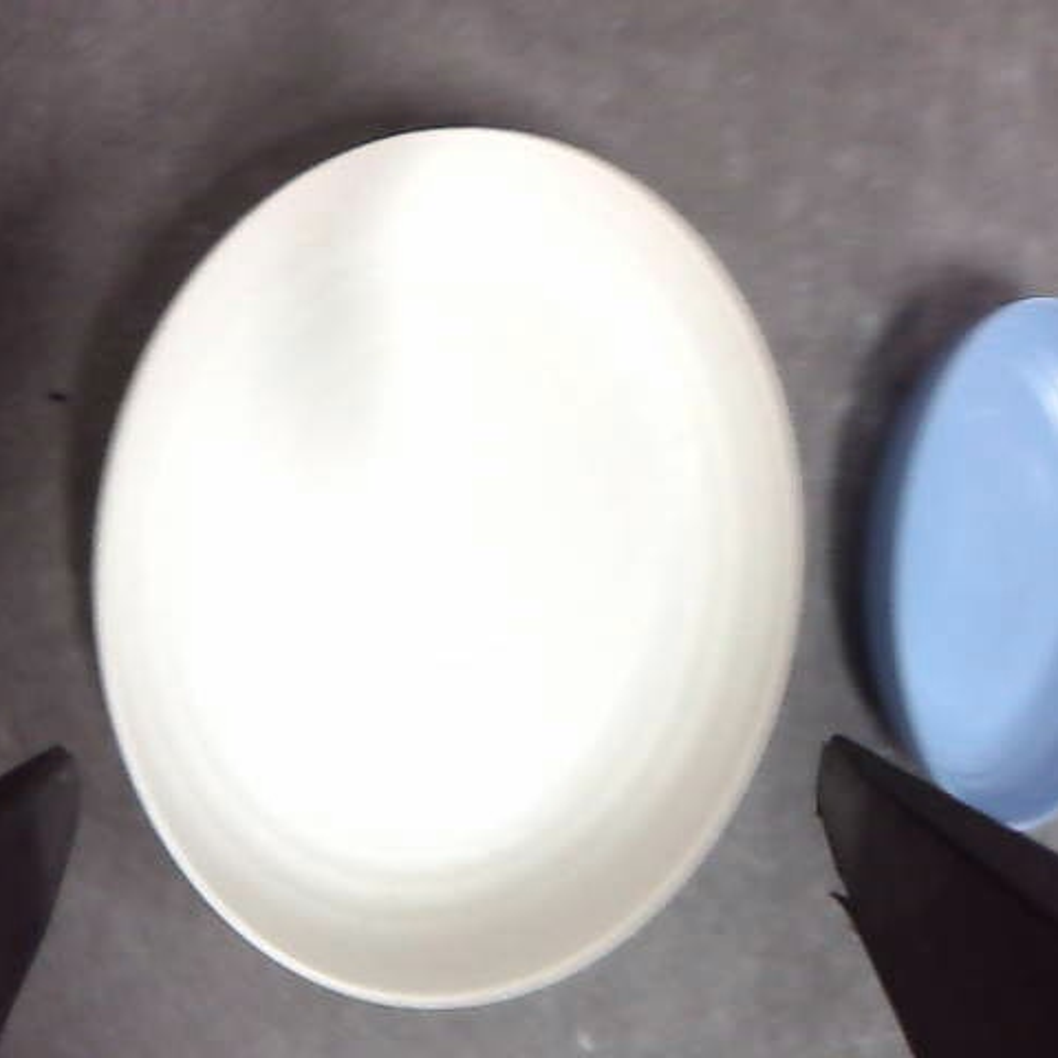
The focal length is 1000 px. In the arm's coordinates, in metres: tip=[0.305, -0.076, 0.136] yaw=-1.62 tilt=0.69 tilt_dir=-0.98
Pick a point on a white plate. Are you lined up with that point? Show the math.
White plate: at (448, 554)
Going straight down, the gripper lands at: (181, 686)
Error right in the image ≈ 0.072 m
Error up in the image ≈ 0.029 m
Image right, in the arm's axes = (cos(yaw), sin(yaw)) = (cos(-1.62), sin(-1.62)) = (-0.049, -0.999)
Image up, in the arm's axes = (-sin(yaw), cos(yaw)) = (0.999, -0.049)
Move = error right * image right + error up * image up = 0.072 * (-0.049, -0.999) + 0.029 * (0.999, -0.049) = (0.025, -0.073) m
Goal = tip + move = (0.305, -0.076) + (0.025, -0.073) = (0.330, -0.149) m
Length of the move = sqrt(0.025^2 + (-0.073)^2) = 0.077 m
Lined up (within 0.02 m)? 0.077 >= 0.02, so no
